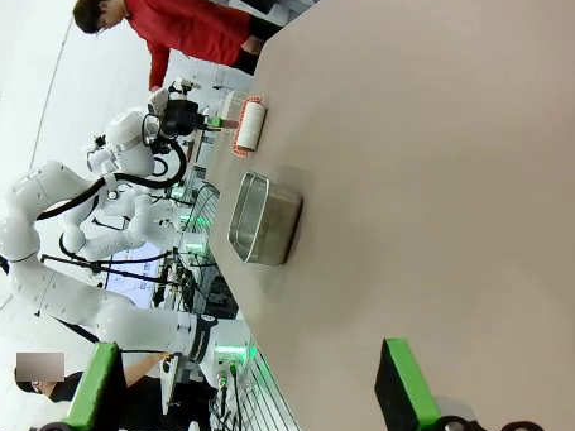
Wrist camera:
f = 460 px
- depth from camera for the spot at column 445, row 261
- 33.4 centimeters
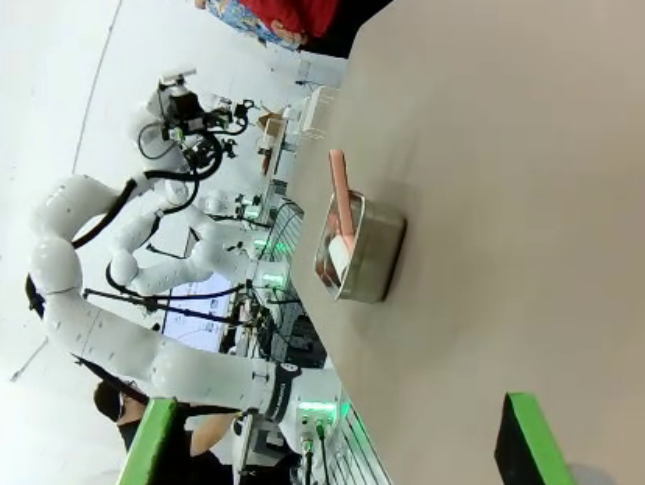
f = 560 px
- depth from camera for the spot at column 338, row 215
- 70.3 centimeters
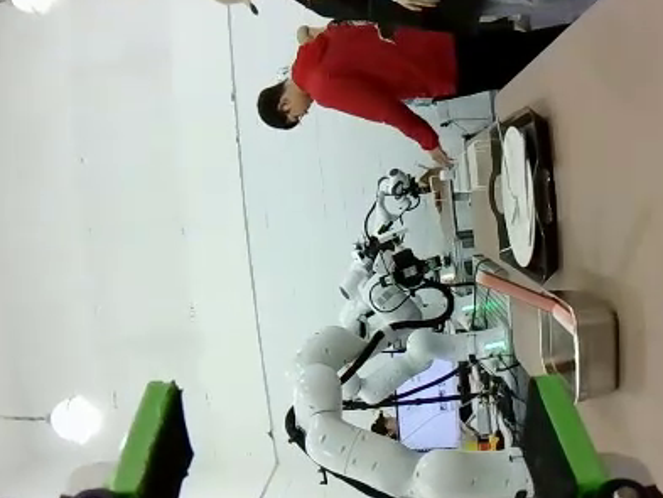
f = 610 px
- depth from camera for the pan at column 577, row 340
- 66.2 centimeters
